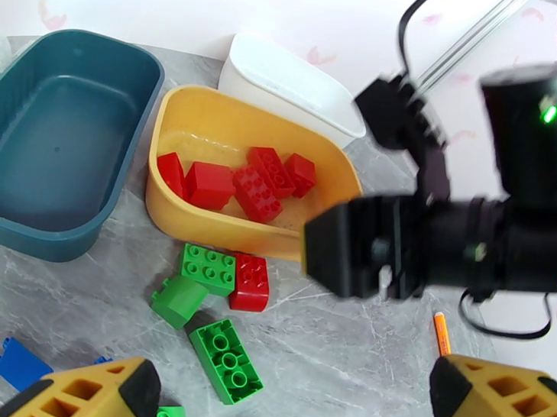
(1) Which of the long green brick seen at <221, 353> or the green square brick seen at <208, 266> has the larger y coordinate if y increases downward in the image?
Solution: The long green brick.
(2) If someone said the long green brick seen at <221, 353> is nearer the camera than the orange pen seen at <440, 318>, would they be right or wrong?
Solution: Right.
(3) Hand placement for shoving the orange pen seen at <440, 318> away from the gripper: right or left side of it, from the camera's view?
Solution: Left.
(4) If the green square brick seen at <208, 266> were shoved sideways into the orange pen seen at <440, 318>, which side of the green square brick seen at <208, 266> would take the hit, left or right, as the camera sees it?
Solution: Right.
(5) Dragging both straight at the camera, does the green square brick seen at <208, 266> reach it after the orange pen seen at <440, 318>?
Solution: No.
